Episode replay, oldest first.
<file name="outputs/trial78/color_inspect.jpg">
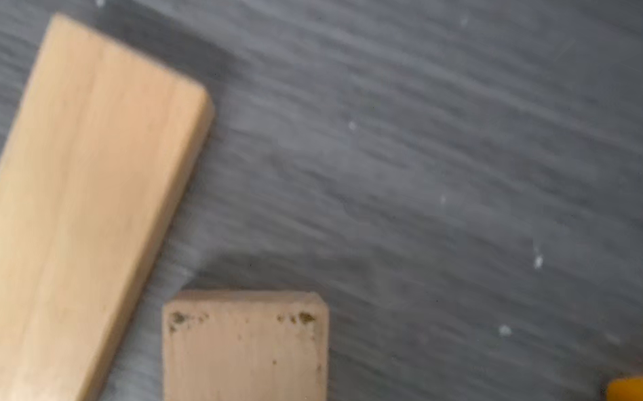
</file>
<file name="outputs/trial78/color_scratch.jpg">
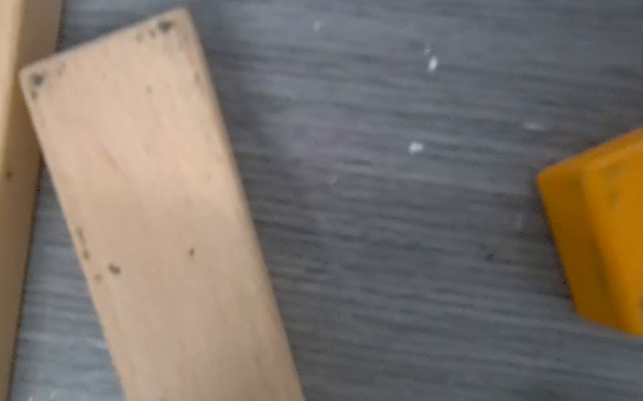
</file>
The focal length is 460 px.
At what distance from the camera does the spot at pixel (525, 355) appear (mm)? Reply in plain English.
91 mm.
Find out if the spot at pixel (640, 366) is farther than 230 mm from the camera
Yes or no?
No
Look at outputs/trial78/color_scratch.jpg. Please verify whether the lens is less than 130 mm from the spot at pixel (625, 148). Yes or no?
Yes
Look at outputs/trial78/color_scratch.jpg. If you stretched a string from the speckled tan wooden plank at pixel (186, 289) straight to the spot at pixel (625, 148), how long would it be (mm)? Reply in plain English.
Somewhere around 72 mm.
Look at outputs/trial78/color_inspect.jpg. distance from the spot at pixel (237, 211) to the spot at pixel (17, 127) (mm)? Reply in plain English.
About 41 mm, straight-line.
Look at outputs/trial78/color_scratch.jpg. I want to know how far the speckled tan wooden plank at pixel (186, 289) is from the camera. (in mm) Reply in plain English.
Roughly 73 mm.
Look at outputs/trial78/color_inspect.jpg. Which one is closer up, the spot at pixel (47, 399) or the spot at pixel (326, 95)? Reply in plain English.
The spot at pixel (47, 399) is nearer.
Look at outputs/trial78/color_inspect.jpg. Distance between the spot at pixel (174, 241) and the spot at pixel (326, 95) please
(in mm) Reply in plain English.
My estimate is 40 mm.
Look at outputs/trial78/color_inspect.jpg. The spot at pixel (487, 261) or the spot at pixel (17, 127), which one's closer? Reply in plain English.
That's the spot at pixel (17, 127).
